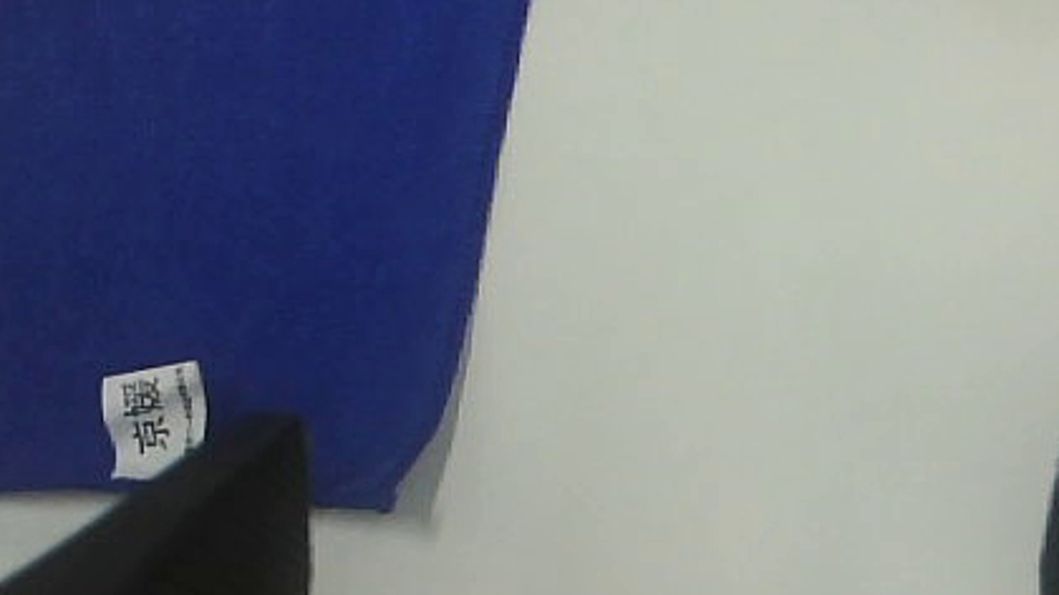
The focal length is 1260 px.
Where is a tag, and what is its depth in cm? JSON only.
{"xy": [152, 422], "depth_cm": 34.3}
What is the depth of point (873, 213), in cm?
39.1
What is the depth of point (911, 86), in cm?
41.9
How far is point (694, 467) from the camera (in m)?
0.345
